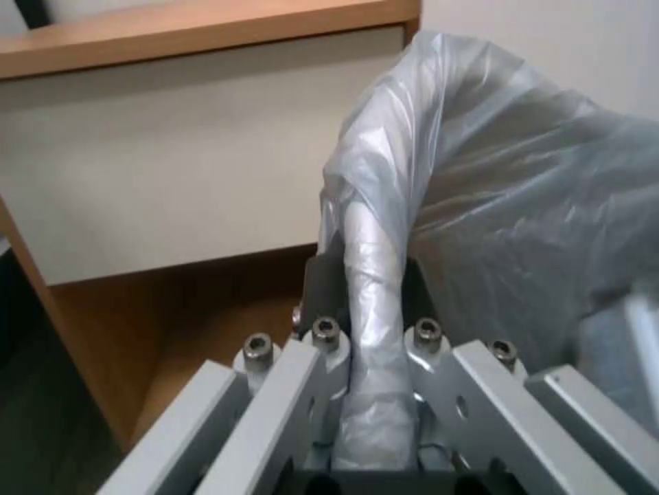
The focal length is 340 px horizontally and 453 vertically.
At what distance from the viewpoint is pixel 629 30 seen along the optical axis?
22.63 inches

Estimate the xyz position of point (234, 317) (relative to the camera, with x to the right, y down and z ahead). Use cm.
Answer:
(-18.0, 9.8, 63.2)

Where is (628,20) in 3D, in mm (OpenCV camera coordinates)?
(513, -292, 569)

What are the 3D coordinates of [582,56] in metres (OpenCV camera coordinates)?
(0.449, -0.255, 0.587)

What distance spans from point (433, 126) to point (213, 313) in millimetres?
587

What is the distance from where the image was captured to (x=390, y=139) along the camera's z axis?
0.12 metres

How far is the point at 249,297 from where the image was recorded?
0.66 metres

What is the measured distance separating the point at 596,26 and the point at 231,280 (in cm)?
75.9

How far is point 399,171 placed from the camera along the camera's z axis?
0.389 ft

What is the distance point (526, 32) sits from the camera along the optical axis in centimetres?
56.9

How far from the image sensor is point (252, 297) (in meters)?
0.66

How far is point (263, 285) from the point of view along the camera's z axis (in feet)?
2.24

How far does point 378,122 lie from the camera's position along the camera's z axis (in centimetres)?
12.5

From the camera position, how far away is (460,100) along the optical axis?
14.0 centimetres
